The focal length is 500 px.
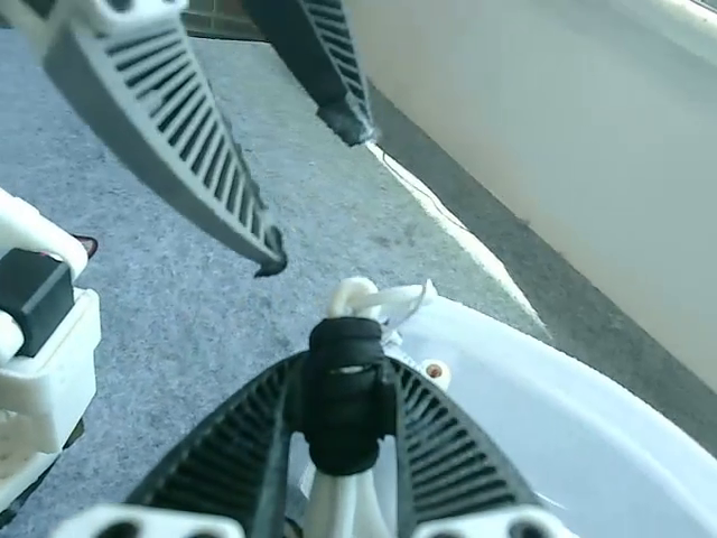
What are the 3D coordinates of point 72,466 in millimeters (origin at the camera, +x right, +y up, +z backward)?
(-160, -106, -271)

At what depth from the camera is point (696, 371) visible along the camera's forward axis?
0.496 metres

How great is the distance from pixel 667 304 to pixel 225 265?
42.2 centimetres

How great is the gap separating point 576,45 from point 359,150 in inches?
9.86

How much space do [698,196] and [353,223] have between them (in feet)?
1.030

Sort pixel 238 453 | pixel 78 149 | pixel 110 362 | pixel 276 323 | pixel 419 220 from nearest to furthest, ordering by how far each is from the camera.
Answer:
pixel 238 453 → pixel 110 362 → pixel 276 323 → pixel 78 149 → pixel 419 220

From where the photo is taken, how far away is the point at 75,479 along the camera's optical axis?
0.881 ft

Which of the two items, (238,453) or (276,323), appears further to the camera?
(276,323)

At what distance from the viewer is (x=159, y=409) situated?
309mm

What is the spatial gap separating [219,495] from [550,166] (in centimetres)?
54.7

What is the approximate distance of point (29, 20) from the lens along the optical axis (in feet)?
0.330

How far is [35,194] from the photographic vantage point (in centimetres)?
39.7

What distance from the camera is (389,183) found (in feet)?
1.859

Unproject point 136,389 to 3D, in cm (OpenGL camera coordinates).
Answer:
(-14.5, -7.4, -31.3)

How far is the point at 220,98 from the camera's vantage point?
1.897 ft

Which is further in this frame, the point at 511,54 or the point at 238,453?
the point at 511,54

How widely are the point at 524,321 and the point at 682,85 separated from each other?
0.246 metres

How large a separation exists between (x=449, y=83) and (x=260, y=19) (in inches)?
21.18

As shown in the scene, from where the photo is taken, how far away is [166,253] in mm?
395

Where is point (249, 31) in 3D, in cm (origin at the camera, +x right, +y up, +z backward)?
(-18.4, 35.7, -76.2)

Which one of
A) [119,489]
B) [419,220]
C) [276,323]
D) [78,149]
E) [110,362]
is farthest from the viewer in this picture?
[419,220]

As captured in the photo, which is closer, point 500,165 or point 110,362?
point 110,362

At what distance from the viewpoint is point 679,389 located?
18.76 inches
